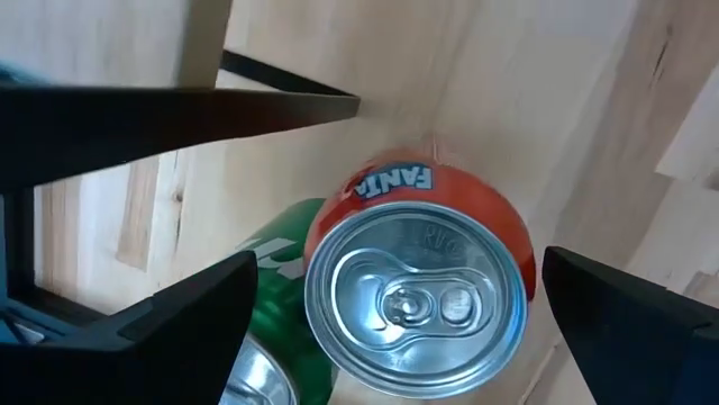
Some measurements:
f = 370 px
Before grasping the green can at (275, 295), what lateral and vertical alignment move is needed? Answer: Left by 1.4 inches; down by 0.3 inches.
what sideways move puts the gripper in line with the orange can at (418, 286)? Answer: Right by 0.1 inches.
